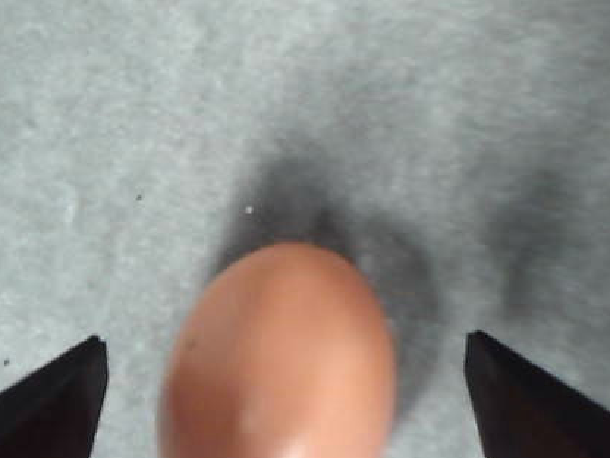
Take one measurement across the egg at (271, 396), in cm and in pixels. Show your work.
True size ≈ 4.3 cm
Endpoints: (162, 396), (395, 396)
Size in the image = 395 - 162 = 233 px
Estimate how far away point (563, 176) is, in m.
0.14
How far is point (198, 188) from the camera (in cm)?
15.3
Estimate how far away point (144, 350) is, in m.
0.15
